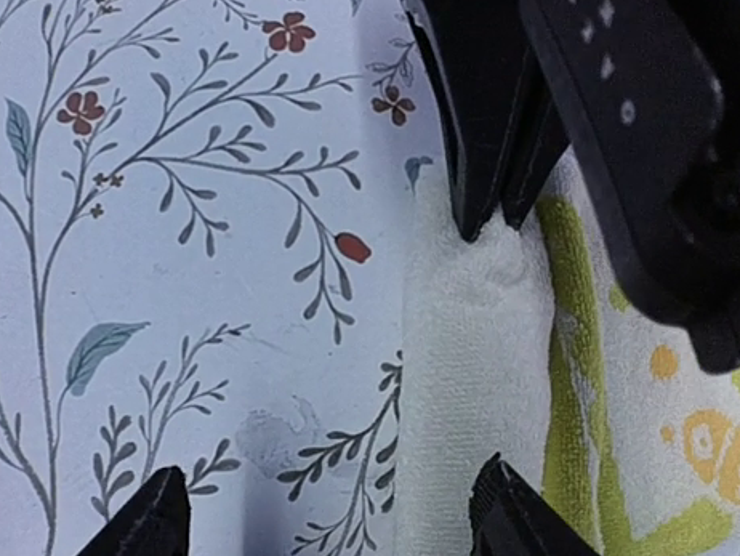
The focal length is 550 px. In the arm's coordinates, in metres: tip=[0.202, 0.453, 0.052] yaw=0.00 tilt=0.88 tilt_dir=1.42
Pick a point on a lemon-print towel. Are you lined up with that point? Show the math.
Lemon-print towel: at (671, 460)
Going straight down, the gripper lands at: (302, 479)
Error right in the image ≈ 0.117 m
Error up in the image ≈ -0.008 m (measured parallel to the ground, though from here the point appears above the landing spot)
Image right, in the arm's axes = (cos(yaw), sin(yaw)) = (cos(0.00), sin(0.00)) = (1.000, 0.000)
Image up, in the arm's axes = (-sin(yaw), cos(yaw)) = (0.000, 1.000)
Move = error right × image right + error up × image up = 0.117 × (1.000, 0.000) + (-0.008) × (0.000, 1.000) = (0.117, -0.008) m
Target = tip + move = (0.202, 0.453) + (0.117, -0.008) = (0.319, 0.445) m
Distance to move = √(0.117² + (-0.008)²) = 0.117 m
Lined up (within 0.02 m)? 0.117 ≥ 0.02, so no
